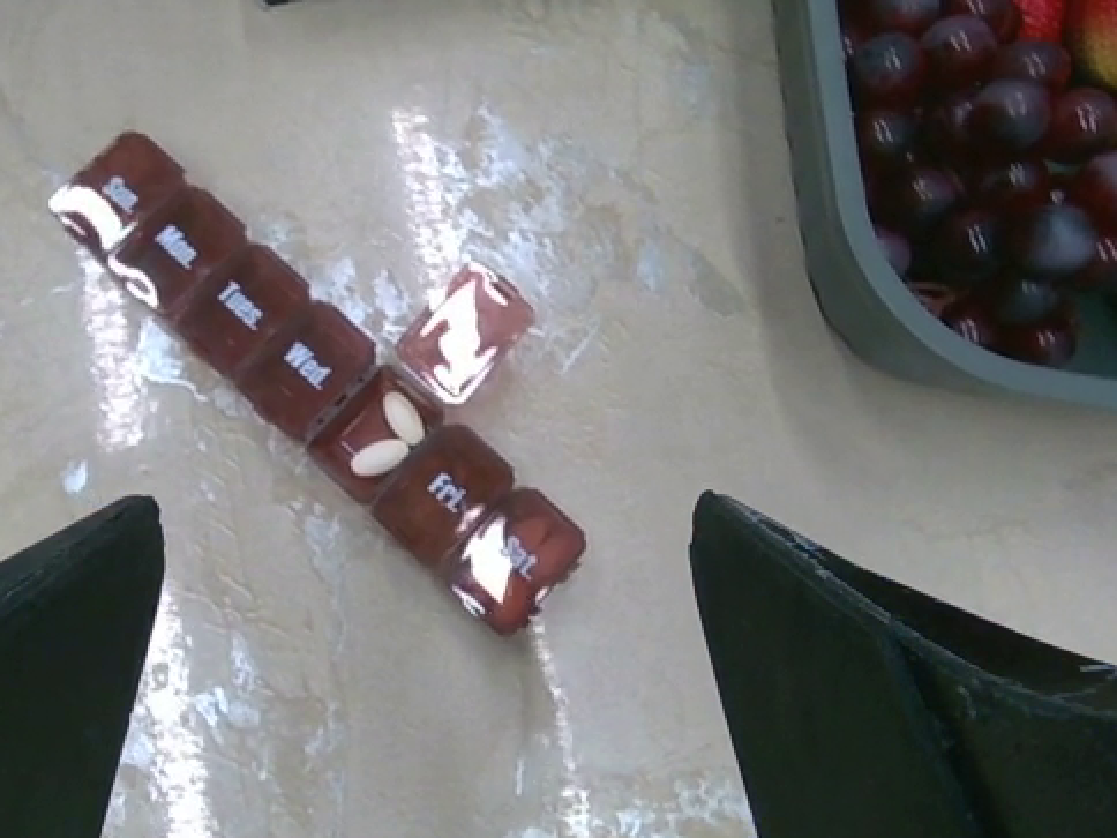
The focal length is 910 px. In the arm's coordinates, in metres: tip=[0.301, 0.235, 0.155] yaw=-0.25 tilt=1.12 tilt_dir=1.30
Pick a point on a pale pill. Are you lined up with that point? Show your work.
Pale pill: pixel (381, 455)
Spot straight below the gripper: (416, 572)
Gap right in the image ≈ -0.011 m
Gap up in the image ≈ 0.035 m
Image right, in the arm's axes = (cos(yaw), sin(yaw)) = (cos(-0.25), sin(-0.25)) = (0.969, -0.247)
Image up, in the arm's axes = (-sin(yaw), cos(yaw)) = (0.247, 0.969)
Move = gap right · image right + gap up · image up = -0.011 · (0.969, -0.247) + 0.035 · (0.247, 0.969) = (-0.002, 0.037) m
Target = tip + move = (0.301, 0.235) + (-0.002, 0.037) = (0.299, 0.272) m
Distance to move = √((-0.002)² + 0.037²) = 0.037 m
Lined up (within 0.02 m)? 0.037 ≥ 0.02, so no
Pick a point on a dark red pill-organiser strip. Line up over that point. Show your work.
Dark red pill-organiser strip: pixel (294, 356)
Spot straight below the gripper: (416, 572)
Gap right in the image ≈ -0.038 m
Gap up in the image ≈ 0.063 m
Image right, in the arm's axes = (cos(yaw), sin(yaw)) = (cos(-0.25), sin(-0.25)) = (0.969, -0.247)
Image up, in the arm's axes = (-sin(yaw), cos(yaw)) = (0.247, 0.969)
Move = gap right · image right + gap up · image up = -0.038 · (0.969, -0.247) + 0.063 · (0.247, 0.969) = (-0.021, 0.070) m
Target = tip + move = (0.301, 0.235) + (-0.021, 0.070) = (0.280, 0.305) m
Distance to move = √((-0.021)² + 0.070²) = 0.073 m
Lined up before the move (within 0.02 m)? 0.073 ≥ 0.02, so no
